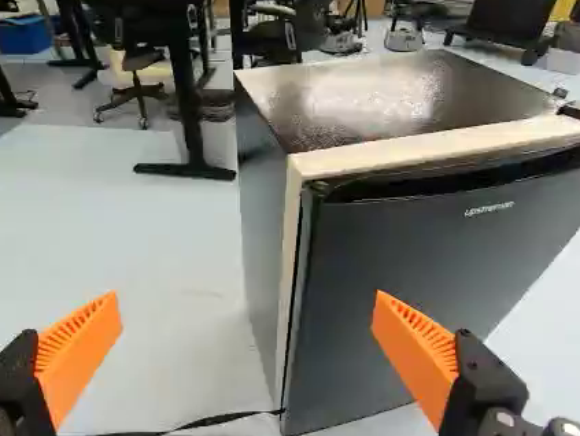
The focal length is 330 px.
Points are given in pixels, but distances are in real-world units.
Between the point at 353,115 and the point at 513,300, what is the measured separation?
0.50m

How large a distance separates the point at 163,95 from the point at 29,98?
3.602 feet

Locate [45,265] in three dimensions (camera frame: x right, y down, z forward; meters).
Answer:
(-0.940, 0.182, 1.146)

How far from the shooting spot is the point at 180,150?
1.69 meters

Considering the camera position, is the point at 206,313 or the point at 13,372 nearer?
the point at 13,372

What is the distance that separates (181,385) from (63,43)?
376.0 centimetres

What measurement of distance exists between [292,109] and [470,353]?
42.6 centimetres

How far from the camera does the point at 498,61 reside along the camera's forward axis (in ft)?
12.54

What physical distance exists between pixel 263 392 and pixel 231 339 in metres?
0.19

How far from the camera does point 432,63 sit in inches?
26.63

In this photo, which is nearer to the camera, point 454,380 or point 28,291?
point 454,380

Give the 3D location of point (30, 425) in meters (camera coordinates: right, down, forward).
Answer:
(-0.087, 0.070, 0.097)

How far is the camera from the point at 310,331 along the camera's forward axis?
0.52 meters

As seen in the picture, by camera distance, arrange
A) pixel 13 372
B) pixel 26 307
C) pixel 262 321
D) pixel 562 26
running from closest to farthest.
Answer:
pixel 13 372 → pixel 262 321 → pixel 26 307 → pixel 562 26

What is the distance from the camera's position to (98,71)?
9.128ft

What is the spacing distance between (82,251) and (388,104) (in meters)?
1.24

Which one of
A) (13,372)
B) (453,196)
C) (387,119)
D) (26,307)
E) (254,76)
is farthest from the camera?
(26,307)

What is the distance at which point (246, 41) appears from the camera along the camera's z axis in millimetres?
2042

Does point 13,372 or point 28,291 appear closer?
point 13,372

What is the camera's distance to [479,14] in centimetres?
371.4

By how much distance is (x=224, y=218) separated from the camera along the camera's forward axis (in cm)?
143.3

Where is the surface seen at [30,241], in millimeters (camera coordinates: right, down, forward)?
(-1077, 99, 1230)

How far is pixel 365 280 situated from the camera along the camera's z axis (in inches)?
18.37
